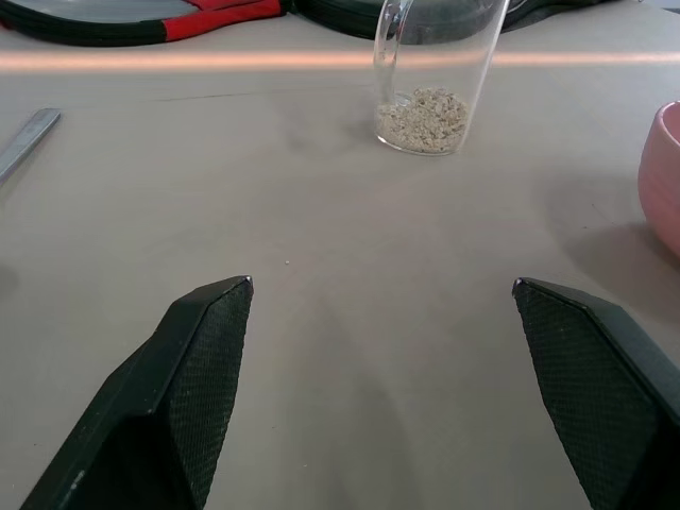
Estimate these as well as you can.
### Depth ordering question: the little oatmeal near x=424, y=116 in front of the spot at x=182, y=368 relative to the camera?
no

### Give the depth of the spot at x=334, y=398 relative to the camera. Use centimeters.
13.0 cm

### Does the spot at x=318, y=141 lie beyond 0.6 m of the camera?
no

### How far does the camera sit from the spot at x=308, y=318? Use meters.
0.153 m

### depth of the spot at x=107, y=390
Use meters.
0.061 m

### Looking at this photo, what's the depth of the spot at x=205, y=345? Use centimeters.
7.2 cm

